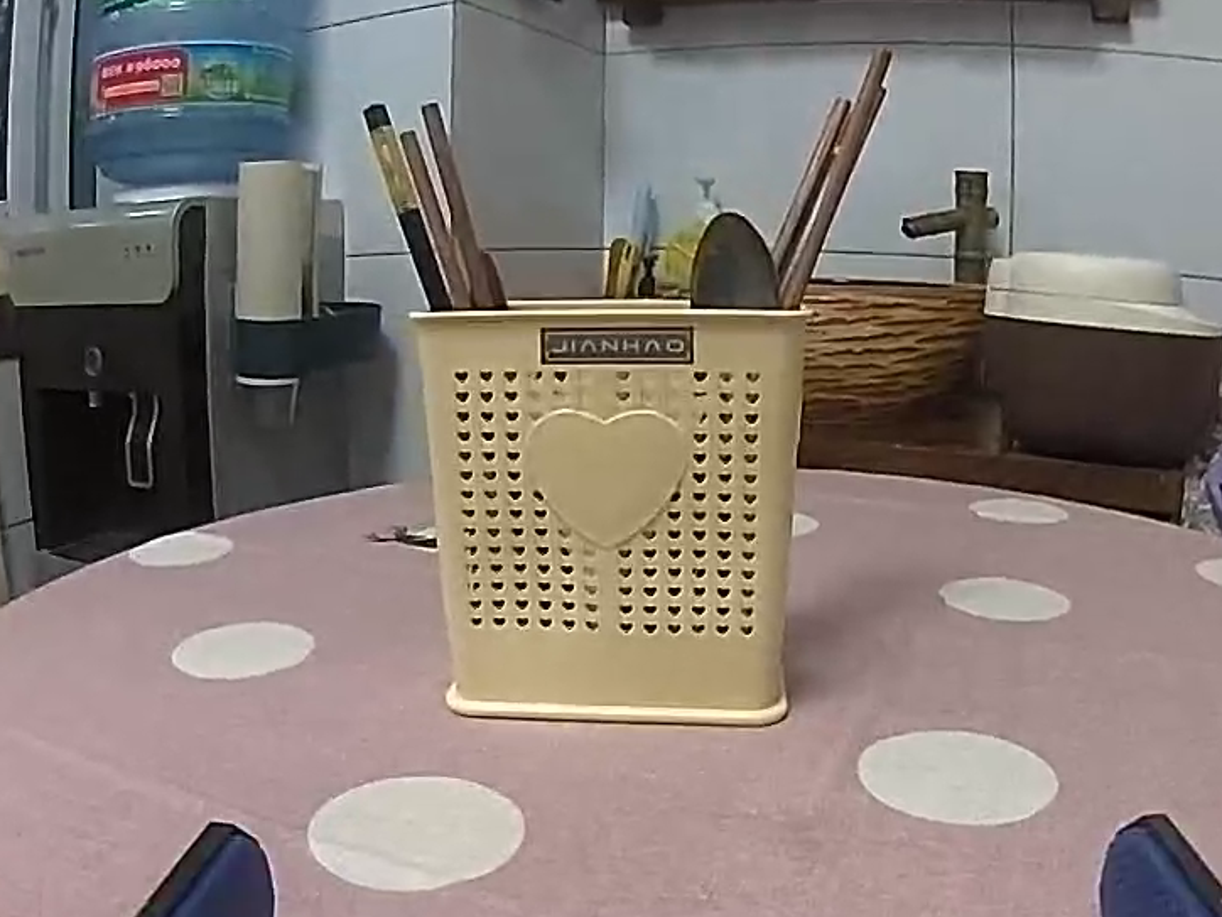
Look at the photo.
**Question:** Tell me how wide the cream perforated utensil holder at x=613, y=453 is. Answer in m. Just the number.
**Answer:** 0.131

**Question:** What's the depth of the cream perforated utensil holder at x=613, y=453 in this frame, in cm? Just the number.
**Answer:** 36.6

